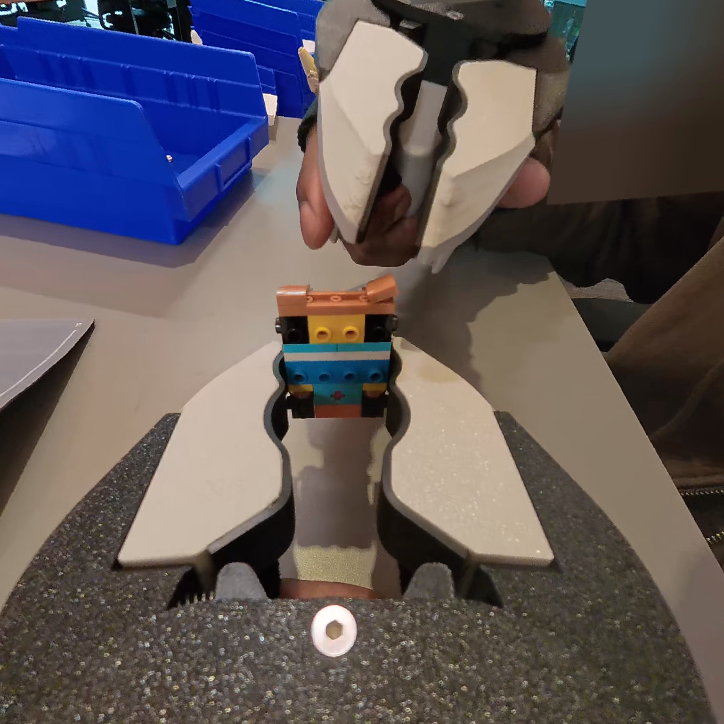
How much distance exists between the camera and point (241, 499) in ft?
0.230

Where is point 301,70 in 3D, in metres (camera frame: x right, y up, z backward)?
(-0.109, 0.514, -0.679)

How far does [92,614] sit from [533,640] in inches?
2.41

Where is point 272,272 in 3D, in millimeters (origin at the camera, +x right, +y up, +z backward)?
(-73, 72, -302)

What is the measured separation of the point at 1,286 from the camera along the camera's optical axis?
0.248 meters

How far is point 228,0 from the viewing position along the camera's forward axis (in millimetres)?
677

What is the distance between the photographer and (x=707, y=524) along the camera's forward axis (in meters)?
0.224

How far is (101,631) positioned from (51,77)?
574 millimetres

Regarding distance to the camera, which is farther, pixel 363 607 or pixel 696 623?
pixel 696 623

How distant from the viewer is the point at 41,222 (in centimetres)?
30.7

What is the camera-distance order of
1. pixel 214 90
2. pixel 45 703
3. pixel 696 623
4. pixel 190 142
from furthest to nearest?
pixel 190 142
pixel 214 90
pixel 696 623
pixel 45 703

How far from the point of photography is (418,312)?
0.957ft

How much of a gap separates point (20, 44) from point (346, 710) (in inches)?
24.21

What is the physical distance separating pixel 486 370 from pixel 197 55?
415 millimetres

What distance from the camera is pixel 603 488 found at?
0.207m

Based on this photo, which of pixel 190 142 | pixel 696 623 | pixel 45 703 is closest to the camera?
pixel 45 703

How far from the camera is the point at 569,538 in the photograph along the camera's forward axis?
0.066 m

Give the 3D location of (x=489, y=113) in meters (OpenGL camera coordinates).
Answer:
(0.039, 0.077, -0.123)

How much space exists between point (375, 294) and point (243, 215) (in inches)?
12.13

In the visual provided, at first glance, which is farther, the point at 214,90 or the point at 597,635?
the point at 214,90

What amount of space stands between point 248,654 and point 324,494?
0.138 metres

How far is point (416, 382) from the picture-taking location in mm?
104

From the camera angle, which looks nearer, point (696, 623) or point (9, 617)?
point (9, 617)
